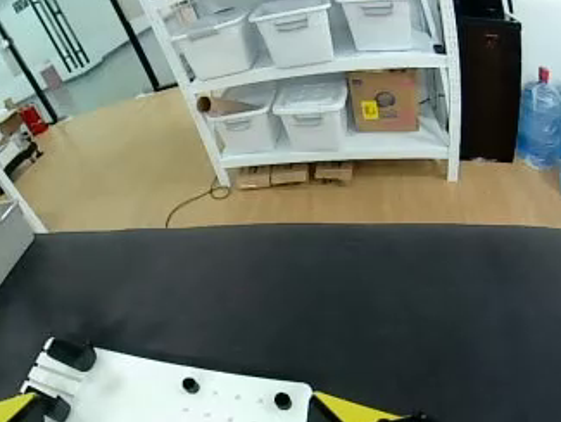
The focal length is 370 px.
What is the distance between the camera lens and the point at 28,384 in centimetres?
28.7

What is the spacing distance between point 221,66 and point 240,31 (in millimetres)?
175

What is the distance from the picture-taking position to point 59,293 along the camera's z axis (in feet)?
1.315

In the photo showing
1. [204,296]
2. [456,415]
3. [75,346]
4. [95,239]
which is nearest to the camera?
[456,415]

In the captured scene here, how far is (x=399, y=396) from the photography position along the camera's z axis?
242mm

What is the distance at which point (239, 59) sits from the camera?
138.9 centimetres

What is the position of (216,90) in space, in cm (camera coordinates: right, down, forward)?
(-26.5, -55.3, 159.5)

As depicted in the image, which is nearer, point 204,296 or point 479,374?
point 479,374

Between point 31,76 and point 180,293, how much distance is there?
4458mm

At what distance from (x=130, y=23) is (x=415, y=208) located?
3076 mm

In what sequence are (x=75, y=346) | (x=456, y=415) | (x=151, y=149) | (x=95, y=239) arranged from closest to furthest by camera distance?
1. (x=456, y=415)
2. (x=75, y=346)
3. (x=95, y=239)
4. (x=151, y=149)

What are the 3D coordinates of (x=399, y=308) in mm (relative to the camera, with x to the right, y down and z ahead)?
(108, 80, 302)

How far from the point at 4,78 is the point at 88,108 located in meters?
1.305

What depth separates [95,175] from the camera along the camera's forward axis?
2389 mm

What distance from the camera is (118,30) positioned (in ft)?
10.131

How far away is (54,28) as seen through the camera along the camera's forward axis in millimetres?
3033

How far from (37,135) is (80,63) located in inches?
45.12

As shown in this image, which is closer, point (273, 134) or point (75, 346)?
point (75, 346)

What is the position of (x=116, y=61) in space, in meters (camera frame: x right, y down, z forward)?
(-1.589, -1.637, 3.335)

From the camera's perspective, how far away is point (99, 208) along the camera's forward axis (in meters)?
2.030

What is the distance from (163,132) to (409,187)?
1862mm

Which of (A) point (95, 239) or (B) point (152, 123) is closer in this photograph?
(A) point (95, 239)

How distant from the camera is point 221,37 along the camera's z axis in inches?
51.86
